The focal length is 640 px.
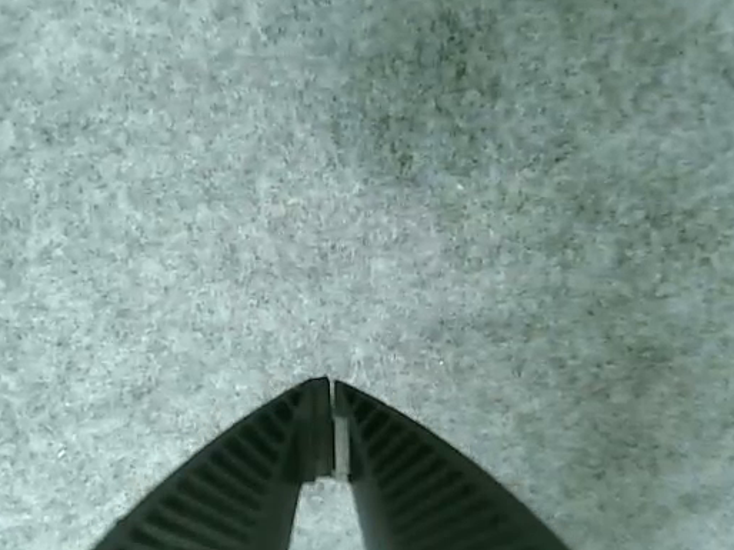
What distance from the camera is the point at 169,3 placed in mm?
154

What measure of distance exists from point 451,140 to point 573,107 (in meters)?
0.032

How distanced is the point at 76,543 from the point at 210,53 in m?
0.169

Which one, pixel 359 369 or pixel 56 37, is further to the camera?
pixel 359 369

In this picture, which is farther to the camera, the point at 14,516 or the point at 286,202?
the point at 14,516

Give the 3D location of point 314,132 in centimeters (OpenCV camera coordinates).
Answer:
(-1.3, -3.7, 16.6)

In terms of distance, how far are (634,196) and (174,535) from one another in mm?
144

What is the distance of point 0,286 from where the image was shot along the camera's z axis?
7.08 inches

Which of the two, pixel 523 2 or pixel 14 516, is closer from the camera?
pixel 523 2

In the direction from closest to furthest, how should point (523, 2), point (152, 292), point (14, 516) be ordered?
point (523, 2) → point (152, 292) → point (14, 516)

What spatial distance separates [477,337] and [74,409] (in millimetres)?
125

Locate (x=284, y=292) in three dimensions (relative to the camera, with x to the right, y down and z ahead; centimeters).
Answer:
(-2.4, 0.5, 18.4)

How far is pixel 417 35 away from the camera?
15.8cm

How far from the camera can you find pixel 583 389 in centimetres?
20.1

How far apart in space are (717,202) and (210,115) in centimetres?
13.8

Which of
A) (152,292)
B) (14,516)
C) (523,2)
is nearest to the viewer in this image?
(523,2)

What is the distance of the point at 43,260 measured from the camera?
0.581 feet

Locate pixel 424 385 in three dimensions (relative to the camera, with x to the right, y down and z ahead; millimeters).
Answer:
(18, 34, 198)

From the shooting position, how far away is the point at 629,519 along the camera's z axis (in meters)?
0.222

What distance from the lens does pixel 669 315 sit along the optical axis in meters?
0.191

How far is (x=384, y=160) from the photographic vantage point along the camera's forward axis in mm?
169

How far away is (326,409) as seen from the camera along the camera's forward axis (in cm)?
12.4

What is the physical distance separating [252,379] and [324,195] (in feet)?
0.205
